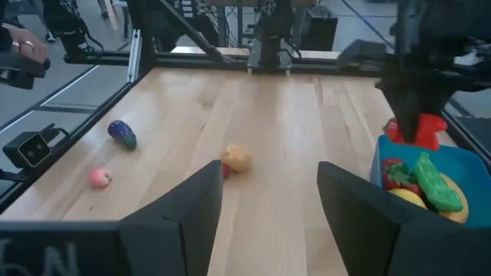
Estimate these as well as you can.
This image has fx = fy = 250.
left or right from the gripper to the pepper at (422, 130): right
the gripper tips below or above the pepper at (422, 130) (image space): below
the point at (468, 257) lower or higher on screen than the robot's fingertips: lower
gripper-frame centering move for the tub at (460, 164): right by 12 inches and down by 4 inches
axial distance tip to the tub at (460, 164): 8 inches
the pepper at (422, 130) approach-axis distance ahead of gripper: 6 inches
